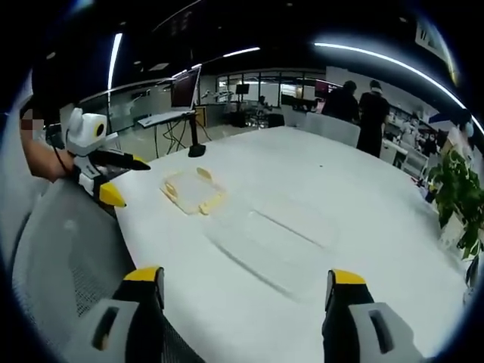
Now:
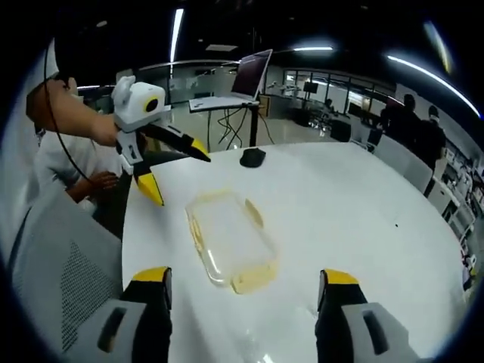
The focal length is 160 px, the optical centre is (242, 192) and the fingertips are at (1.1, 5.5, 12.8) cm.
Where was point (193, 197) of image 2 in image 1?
[162, 178]
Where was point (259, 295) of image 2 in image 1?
[219, 212]
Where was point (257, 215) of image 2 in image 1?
[207, 174]
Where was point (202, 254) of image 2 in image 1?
[177, 202]
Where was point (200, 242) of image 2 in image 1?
[175, 196]
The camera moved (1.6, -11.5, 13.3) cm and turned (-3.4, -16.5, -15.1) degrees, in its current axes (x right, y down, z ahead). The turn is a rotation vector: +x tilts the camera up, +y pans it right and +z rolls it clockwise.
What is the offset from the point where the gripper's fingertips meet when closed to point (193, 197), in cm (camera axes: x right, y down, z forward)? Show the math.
Match in image 1: (162, 178)
Lens distortion: too large to triangulate
Depth ≈ 32.4 cm
Right of the camera ≈ -10.4 cm
Down from the camera ≈ 1.0 cm
From the fingertips = (right, down, depth) - fingertips = (-10.4, 1.0, 32.4) - (1.1, 5.5, 12.8) = (-11.5, -4.5, 19.6) cm
Is that point where the fingertips would close? no
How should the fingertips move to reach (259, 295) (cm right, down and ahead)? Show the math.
Match in image 1: (219, 212)
Lens distortion: too large to triangulate
Depth ≈ 17.8 cm
Right of the camera ≈ 2.1 cm
Down from the camera ≈ 13.6 cm
From the fingertips = (right, down, depth) - fingertips = (2.1, 13.6, 17.8) - (1.1, 5.5, 12.8) = (1.0, 8.1, 5.0) cm
Is that point where the fingertips would close? no
